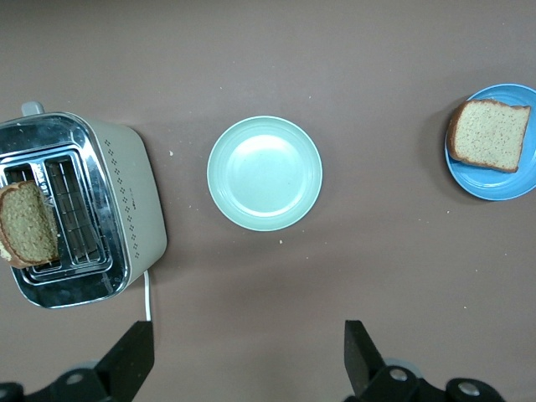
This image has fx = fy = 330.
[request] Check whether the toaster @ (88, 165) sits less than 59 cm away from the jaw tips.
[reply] yes
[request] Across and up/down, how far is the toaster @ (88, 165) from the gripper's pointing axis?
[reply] left: 21.7 cm, up: 9.0 cm
